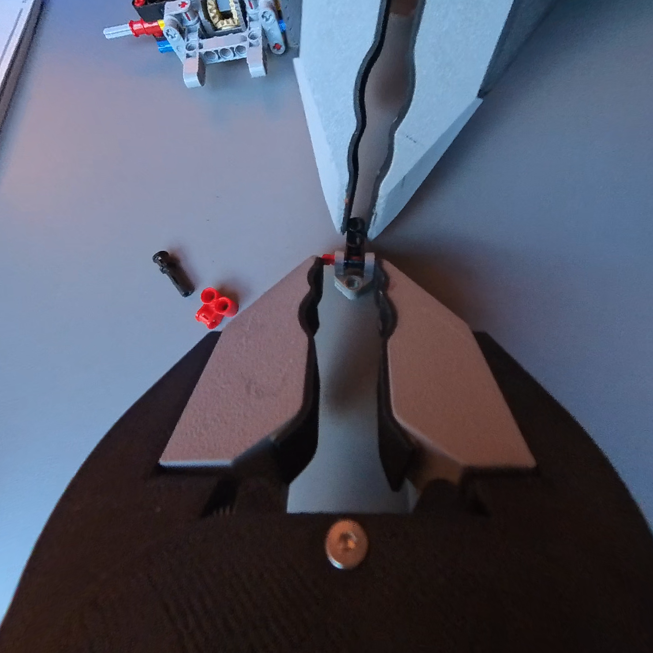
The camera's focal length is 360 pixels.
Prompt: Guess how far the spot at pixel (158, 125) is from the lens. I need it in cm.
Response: 18.7 centimetres

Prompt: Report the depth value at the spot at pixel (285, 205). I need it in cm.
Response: 16.6 centimetres

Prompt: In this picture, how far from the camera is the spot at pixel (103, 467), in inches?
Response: 2.7 inches

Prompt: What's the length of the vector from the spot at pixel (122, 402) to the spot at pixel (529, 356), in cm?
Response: 17.2 centimetres

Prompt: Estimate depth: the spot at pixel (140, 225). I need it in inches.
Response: 7.0 inches

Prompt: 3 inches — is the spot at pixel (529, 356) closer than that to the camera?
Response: nope

